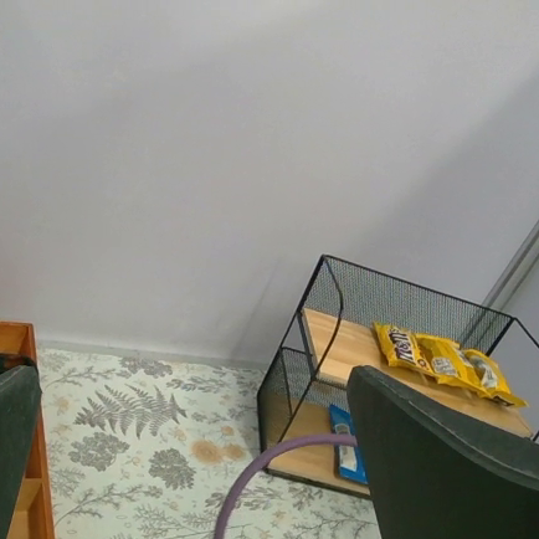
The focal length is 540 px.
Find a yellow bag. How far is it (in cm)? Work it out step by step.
Pixel: (492, 379)
Opposite edges: (467, 350), (512, 407)
Size in the image = √((512 − 467)² + (407 − 350)²) = 73 px
True size ≈ 9.9 cm
Distance from the camera = focal length × true size ÷ size in the image = 540 × 9.9 ÷ 73 = 73.2 cm
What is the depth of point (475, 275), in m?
0.927
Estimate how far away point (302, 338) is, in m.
0.691
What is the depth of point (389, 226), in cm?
82.4
